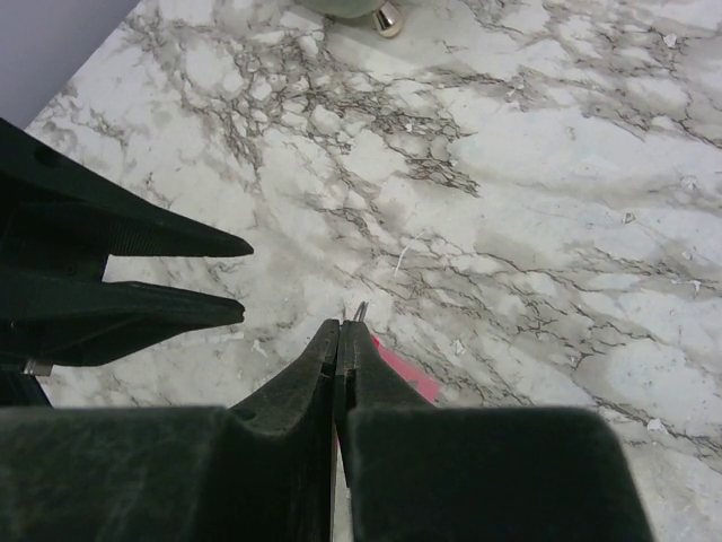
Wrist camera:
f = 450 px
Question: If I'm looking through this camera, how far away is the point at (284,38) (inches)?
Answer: 18.4 inches

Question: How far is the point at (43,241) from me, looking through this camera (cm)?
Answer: 18.0 centimetres

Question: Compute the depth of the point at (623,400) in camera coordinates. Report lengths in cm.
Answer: 26.6 centimetres

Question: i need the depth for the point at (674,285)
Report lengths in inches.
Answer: 10.9 inches

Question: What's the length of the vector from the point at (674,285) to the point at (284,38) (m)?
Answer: 0.425 metres

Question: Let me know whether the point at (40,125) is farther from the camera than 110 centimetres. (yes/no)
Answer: No

